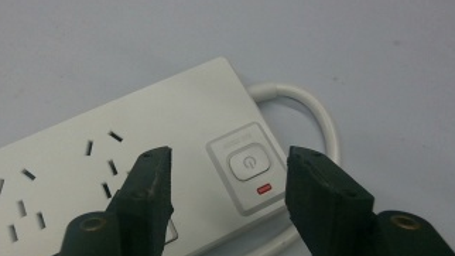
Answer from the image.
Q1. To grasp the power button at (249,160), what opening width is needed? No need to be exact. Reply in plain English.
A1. Something like 2 centimeters.

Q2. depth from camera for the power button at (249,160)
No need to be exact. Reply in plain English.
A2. Around 14 centimeters.

